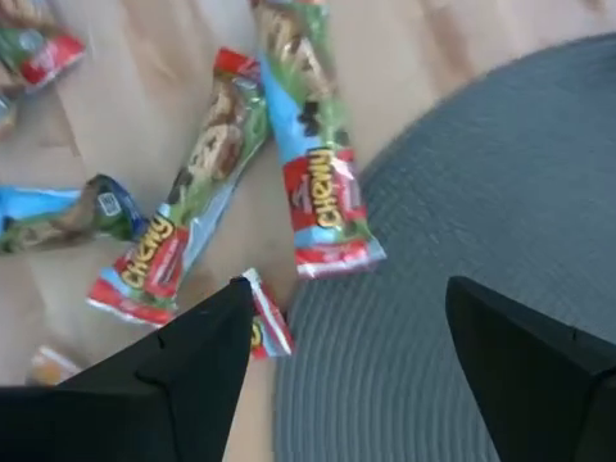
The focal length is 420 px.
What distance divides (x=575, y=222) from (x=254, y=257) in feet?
0.496

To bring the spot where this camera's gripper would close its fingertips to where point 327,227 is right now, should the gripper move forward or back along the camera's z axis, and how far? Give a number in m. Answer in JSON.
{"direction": "forward", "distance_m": 0.067}

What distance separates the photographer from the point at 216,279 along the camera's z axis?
207 mm

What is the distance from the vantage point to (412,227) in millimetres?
196

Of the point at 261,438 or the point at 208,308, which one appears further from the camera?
the point at 261,438

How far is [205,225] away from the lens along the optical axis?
0.192m

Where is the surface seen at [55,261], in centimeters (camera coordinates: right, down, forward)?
(-12.9, 1.5, 21.6)

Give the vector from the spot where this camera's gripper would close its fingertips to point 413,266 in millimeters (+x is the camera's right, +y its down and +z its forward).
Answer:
(36, -1, 87)

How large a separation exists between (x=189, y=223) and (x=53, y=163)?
93mm

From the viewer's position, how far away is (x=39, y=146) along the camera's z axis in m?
0.218

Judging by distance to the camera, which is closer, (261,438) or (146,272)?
(146,272)

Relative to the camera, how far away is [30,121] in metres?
0.219

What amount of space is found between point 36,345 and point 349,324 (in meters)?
0.161

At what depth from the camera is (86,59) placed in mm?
216

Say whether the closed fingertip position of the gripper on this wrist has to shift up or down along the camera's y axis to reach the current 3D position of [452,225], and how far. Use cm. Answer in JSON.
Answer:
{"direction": "up", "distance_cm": 2.1}

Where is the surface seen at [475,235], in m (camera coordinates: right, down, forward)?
(0.078, 0.002, 0.193)

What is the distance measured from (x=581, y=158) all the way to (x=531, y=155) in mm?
23

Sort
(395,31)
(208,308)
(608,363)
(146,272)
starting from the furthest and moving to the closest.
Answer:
(395,31) > (146,272) > (208,308) > (608,363)

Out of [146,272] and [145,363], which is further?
[146,272]

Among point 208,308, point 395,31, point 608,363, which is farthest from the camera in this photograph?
point 395,31

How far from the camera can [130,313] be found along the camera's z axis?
0.186m

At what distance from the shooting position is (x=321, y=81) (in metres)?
0.182

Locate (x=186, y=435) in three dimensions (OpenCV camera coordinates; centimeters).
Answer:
(-1.9, 3.3, 6.7)

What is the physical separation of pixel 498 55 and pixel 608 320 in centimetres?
13.3

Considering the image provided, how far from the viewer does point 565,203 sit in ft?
0.619

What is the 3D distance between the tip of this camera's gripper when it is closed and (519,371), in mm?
43

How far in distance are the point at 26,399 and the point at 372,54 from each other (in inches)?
7.86
